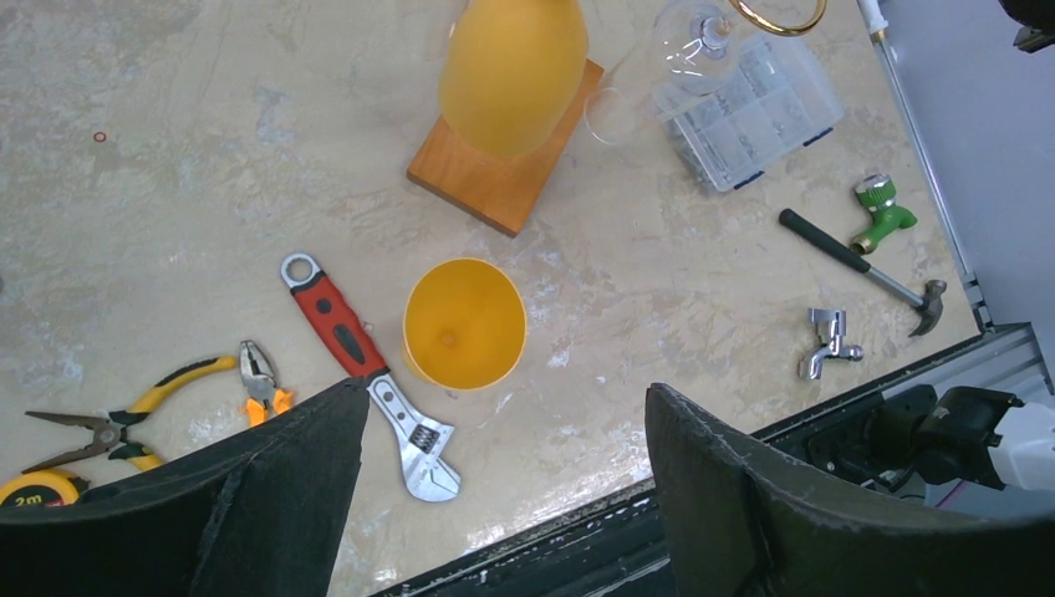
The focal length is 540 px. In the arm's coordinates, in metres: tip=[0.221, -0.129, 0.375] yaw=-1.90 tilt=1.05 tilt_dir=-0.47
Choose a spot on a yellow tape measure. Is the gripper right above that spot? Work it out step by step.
Yellow tape measure: pixel (45, 488)
Where the gripper would land: (425, 402)
Gap right in the image ≈ -0.275 m
Gap up in the image ≈ -0.065 m
Image right, in the arm's axes = (cos(yaw), sin(yaw)) = (cos(-1.90), sin(-1.90)) = (-0.323, -0.946)
Image up, in the arm's axes = (-sin(yaw), cos(yaw)) = (0.946, -0.323)
Move = gap right × image right + gap up × image up = -0.275 × (-0.323, -0.946) + (-0.065) × (0.946, -0.323) = (0.027, 0.281) m
Target = tip + move = (0.221, -0.129) + (0.027, 0.281) = (0.248, 0.152) m
Length of the move = √(0.027² + 0.281²) = 0.282 m
Lined up (within 0.02 m)? 0.282 ≥ 0.02, so no
